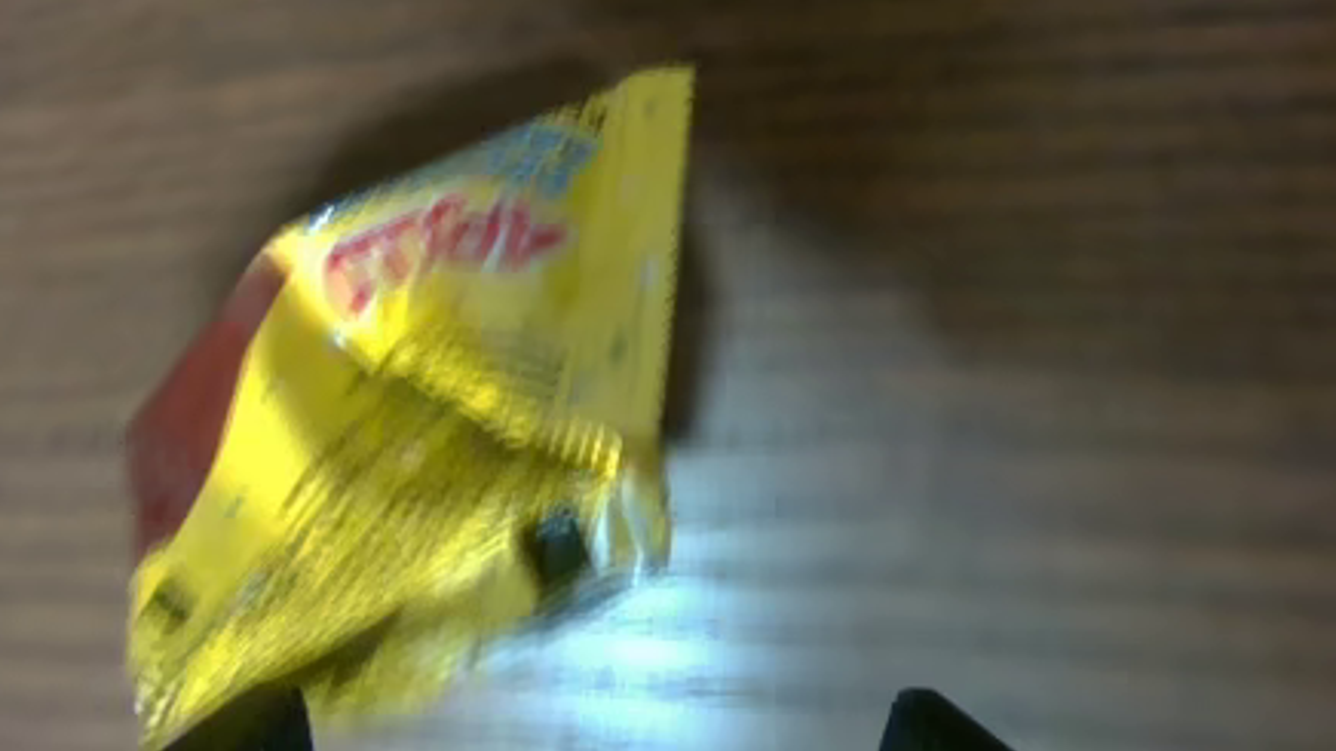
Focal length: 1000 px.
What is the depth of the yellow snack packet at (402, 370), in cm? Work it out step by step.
Actual span ~ 6.0 cm
Opposite edges: (332, 207), (513, 630)
Span in the image = sqrt((513 - 332)**2 + (630 - 207)**2) = 460 px
Depth = focal length * actual span / span in the image = 1000 * 6.0 / 460 = 13.0 cm
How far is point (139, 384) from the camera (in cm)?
15.9
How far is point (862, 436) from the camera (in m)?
0.140
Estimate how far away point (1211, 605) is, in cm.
13.8
